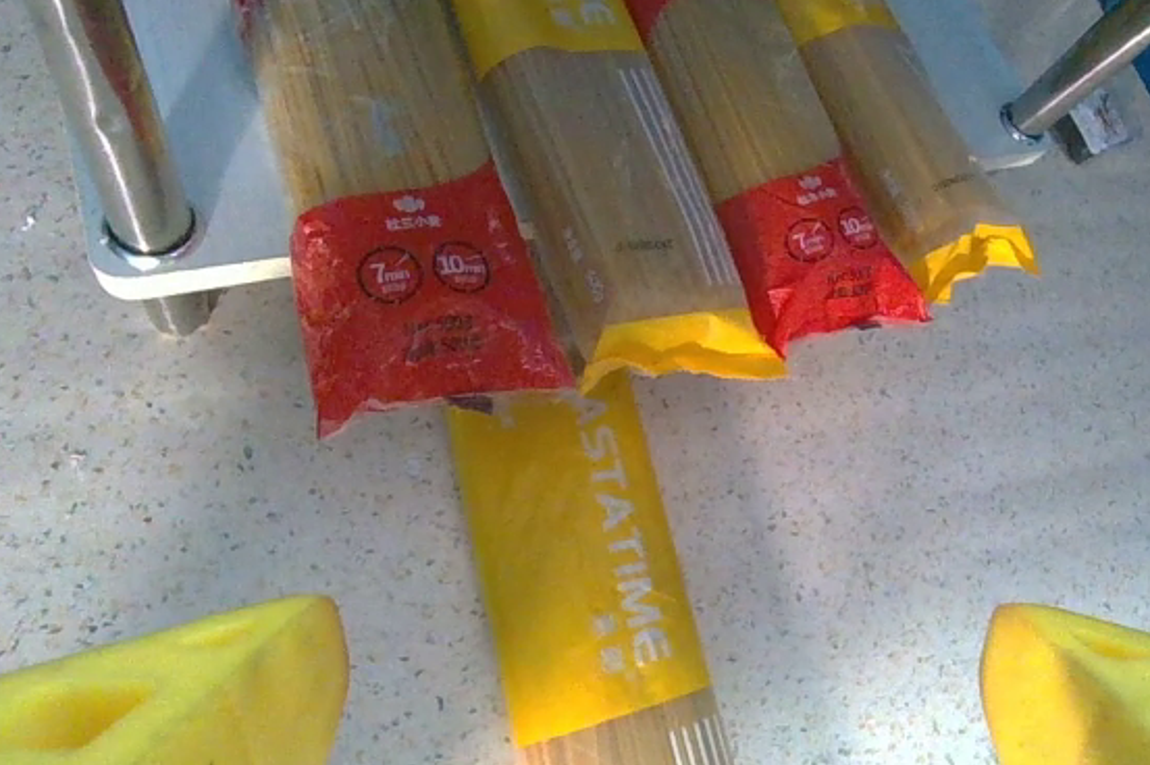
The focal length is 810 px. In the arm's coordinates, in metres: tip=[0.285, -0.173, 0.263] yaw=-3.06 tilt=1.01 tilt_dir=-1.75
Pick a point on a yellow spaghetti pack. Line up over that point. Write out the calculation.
Yellow spaghetti pack: at (643, 277)
Where the gripper would land: (409, 728)
Gap right in the image ≈ 0.054 m
Gap up in the image ≈ 0.153 m
Image right, in the arm's axes = (cos(yaw), sin(yaw)) = (cos(-3.06), sin(-3.06)) = (-0.997, -0.082)
Image up, in the arm's axes = (-sin(yaw), cos(yaw)) = (0.082, -0.997)
Move = gap right × image right + gap up × image up = 0.054 × (-0.997, -0.082) + 0.153 × (0.082, -0.997) = (-0.041, -0.157) m
New position = tip + move = (0.285, -0.173) + (-0.041, -0.157) = (0.244, -0.330) m
Length of the move = √((-0.041)² + (-0.157)²) = 0.162 m
Lined up before the move (within 0.02 m)? 0.162 ≥ 0.02, so no
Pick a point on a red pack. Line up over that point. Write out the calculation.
Red pack: at (820, 271)
Where the gripper would land: (409, 728)
Gap right in the image ≈ 0.133 m
Gap up in the image ≈ 0.175 m
Image right, in the arm's axes = (cos(yaw), sin(yaw)) = (cos(-3.06), sin(-3.06)) = (-0.997, -0.082)
Image up, in the arm's axes = (-sin(yaw), cos(yaw)) = (0.082, -0.997)
Move = gap right × image right + gap up × image up = 0.133 × (-0.997, -0.082) + 0.175 × (0.082, -0.997) = (-0.118, -0.185) m
New position = tip + move = (0.285, -0.173) + (-0.118, -0.185) = (0.167, -0.358) m
Length of the move = √((-0.118)² + (-0.185)²) = 0.219 m
Lined up before the move (within 0.02 m)? 0.219 ≥ 0.02, so no
